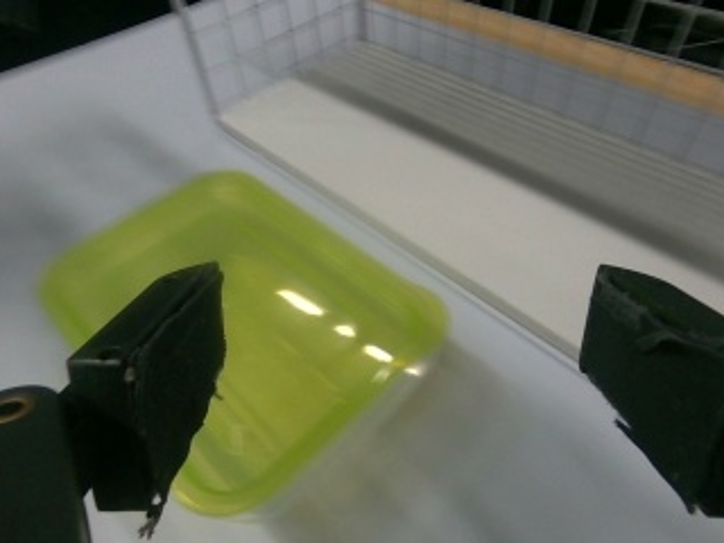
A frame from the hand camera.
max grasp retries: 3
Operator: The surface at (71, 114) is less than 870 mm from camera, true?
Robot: yes
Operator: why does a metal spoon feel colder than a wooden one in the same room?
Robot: metal conducts heat away from your hand faster than wood does.
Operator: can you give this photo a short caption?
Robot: gripper over a green-lidded tub
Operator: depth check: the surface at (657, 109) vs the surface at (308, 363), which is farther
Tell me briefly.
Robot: The surface at (657, 109), it's more distant.
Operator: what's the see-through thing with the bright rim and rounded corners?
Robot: it looks like a plastic food container with a lid.
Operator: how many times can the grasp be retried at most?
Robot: it can be retried up to 3 times.
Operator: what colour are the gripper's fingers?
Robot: they're black, or a very dark shade close to it.
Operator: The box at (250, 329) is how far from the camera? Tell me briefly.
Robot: Roughly 246 mm.
